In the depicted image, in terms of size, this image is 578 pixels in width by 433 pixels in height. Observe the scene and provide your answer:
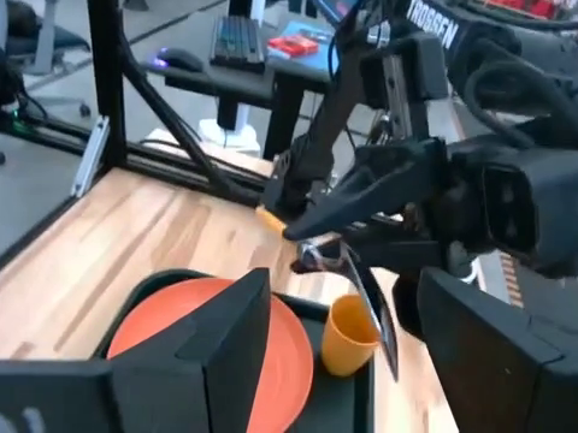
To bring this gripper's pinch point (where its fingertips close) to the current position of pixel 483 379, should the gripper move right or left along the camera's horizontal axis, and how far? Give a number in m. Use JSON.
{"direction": "right", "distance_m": 0.022}

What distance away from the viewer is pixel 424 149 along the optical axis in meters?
0.204

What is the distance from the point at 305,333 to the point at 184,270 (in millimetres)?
221

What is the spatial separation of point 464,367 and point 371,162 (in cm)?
15.2

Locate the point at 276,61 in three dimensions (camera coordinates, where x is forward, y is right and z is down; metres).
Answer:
(1.168, -0.037, -0.465)

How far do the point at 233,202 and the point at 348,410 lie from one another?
1.549ft

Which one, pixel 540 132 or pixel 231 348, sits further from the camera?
pixel 540 132

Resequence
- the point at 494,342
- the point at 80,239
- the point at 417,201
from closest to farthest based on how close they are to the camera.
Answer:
the point at 494,342, the point at 417,201, the point at 80,239

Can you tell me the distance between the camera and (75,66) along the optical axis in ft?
10.121

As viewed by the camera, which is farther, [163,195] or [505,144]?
[163,195]

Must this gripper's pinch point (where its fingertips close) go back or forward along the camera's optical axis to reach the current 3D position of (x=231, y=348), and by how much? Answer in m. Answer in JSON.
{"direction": "back", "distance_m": 0.037}

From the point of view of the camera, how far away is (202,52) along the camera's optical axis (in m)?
1.336

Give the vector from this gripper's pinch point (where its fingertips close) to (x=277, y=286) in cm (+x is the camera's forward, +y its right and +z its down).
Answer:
(55.5, -3.4, 10.1)

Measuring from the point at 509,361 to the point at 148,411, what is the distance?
5.7cm

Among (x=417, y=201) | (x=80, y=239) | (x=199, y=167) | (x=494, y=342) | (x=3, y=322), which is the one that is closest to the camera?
(x=494, y=342)

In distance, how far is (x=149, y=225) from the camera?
2.343 feet

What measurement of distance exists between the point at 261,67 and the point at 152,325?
1.015 metres

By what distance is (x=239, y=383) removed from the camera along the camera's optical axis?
0.078 m

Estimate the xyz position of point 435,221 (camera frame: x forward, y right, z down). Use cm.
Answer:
(21.6, 8.3, 0.3)

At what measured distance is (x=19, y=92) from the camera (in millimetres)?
799

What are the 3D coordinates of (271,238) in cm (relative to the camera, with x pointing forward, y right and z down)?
(75.8, -3.3, 4.3)

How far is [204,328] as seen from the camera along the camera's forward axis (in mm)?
69

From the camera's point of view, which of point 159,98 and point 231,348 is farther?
point 159,98

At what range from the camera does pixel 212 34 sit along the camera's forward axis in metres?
1.474

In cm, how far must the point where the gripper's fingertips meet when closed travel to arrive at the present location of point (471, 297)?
3.6

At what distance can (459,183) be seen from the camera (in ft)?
0.702

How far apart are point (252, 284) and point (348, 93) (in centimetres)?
48.5
